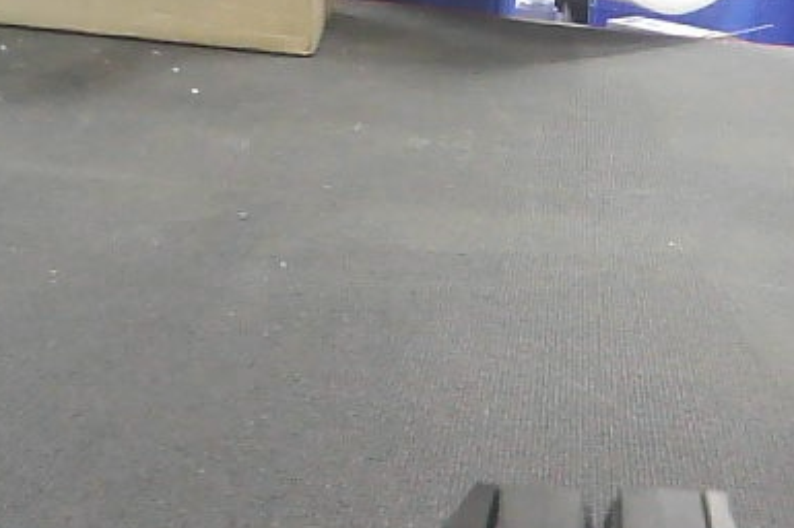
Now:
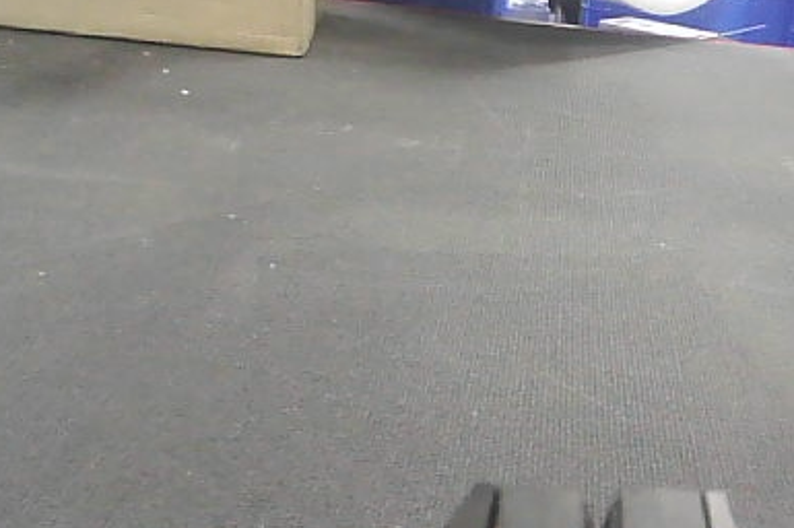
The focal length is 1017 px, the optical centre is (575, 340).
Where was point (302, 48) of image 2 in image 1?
[311, 47]
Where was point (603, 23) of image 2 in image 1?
[611, 23]
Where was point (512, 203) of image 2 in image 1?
[522, 202]
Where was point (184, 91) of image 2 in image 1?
[195, 90]
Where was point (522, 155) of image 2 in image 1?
[532, 154]
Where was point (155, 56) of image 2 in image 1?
[166, 55]
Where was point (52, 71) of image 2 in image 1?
[63, 69]
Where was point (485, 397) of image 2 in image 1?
[497, 395]
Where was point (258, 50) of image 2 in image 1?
[268, 49]
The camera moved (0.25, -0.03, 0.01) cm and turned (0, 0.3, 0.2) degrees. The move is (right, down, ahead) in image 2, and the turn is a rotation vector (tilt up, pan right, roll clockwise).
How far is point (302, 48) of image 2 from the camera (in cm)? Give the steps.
Same point in image 1: (311, 47)
Lens distortion: small
With the camera's turn undone = (311, 47) rotated by (0, -0.3, -0.2) degrees = (304, 48)
Parallax in x = 304 - 302 = 2 px, too small to triangulate
Estimated depth ≈ 94.7 cm
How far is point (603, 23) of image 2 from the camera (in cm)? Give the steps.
Same point in image 1: (611, 23)
Lens distortion: small
With the camera's turn undone = (611, 23) rotated by (0, -0.3, -0.2) degrees = (605, 23)
Parallax in x = 605 - 603 = 2 px, too small to triangulate
Estimated depth ≈ 135.3 cm
